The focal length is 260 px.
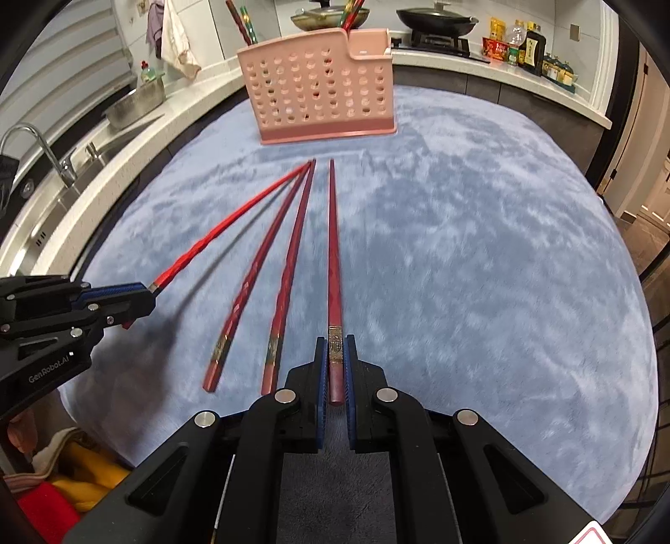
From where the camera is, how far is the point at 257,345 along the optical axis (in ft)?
0.528

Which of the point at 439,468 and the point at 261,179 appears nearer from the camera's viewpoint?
the point at 439,468

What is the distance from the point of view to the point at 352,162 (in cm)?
25.5

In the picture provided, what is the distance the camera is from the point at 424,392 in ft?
0.431

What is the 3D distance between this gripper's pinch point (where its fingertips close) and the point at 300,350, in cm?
3.6

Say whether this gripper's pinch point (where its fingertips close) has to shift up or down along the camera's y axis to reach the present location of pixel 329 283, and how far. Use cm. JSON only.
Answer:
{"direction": "up", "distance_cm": 3.5}

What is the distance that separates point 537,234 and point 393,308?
0.154 meters

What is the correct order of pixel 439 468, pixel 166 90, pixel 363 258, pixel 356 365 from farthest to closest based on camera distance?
pixel 166 90
pixel 363 258
pixel 356 365
pixel 439 468

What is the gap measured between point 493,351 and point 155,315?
0.258 metres

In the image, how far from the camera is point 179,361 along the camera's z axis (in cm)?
15.9

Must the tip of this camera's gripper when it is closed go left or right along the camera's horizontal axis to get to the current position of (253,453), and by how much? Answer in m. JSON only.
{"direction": "left", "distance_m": 0.021}

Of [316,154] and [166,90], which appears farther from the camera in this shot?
[166,90]

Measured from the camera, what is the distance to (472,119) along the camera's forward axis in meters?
0.303

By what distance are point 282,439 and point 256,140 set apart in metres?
0.379

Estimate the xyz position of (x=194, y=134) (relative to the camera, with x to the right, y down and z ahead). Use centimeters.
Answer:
(-33.2, -34.4, 46.9)

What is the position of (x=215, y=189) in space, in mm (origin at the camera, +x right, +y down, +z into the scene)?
(-141, -107, 265)

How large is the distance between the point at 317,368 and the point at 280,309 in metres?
0.082

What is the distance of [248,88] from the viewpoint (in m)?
0.250

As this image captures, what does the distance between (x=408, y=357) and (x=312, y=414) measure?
8.9 cm

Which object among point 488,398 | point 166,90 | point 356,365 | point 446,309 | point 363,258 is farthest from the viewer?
point 166,90

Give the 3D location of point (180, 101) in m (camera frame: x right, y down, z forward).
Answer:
(-0.443, -0.511, 0.504)

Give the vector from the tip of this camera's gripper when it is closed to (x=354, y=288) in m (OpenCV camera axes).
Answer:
(0.011, -0.031, 0.046)

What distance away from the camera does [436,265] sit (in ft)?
0.574

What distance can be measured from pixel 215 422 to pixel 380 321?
0.387ft

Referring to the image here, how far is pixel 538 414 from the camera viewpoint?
10.7cm

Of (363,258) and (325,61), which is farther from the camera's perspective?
(325,61)

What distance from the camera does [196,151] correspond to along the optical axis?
35.6 cm
